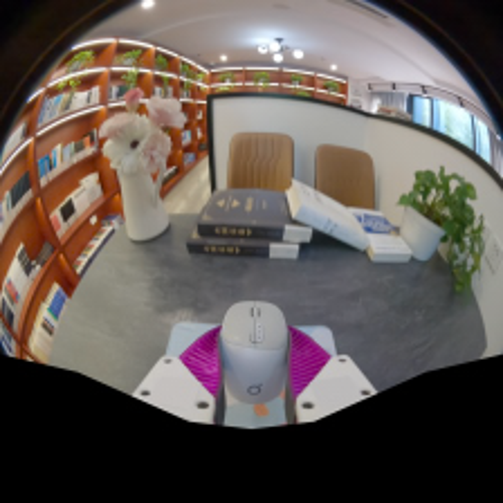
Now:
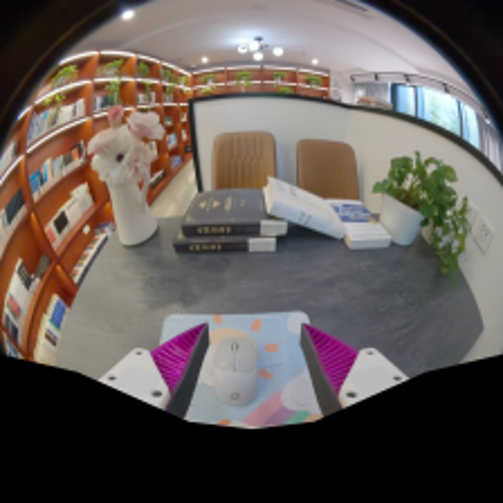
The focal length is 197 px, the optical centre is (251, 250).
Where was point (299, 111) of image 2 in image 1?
[319, 115]
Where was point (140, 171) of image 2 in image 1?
[156, 161]
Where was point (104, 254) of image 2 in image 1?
[109, 248]
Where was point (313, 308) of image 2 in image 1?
[336, 323]
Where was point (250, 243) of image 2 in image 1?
[271, 249]
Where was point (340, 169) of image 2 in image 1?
[358, 178]
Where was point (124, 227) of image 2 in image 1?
[133, 221]
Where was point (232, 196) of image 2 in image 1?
[253, 197]
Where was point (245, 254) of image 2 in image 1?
[265, 260]
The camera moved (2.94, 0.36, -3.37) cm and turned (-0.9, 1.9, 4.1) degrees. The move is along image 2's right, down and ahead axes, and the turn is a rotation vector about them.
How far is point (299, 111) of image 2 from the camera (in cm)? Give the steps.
Same point in image 1: (319, 115)
Lens distortion: too large to triangulate
Depth by eye ≈ 107.7 cm
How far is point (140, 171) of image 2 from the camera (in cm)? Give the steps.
Same point in image 1: (156, 161)
Lens distortion: too large to triangulate
Depth by eye ≈ 34.6 cm
